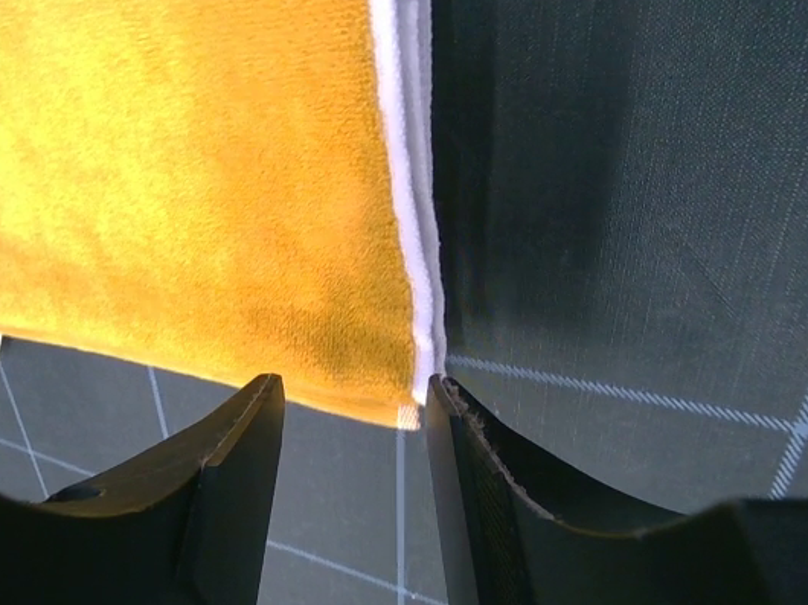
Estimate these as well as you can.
(1) In which direction and by how much should the end effector translate sideways to align with the yellow towel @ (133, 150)?
Solution: That's 2.5 inches left.
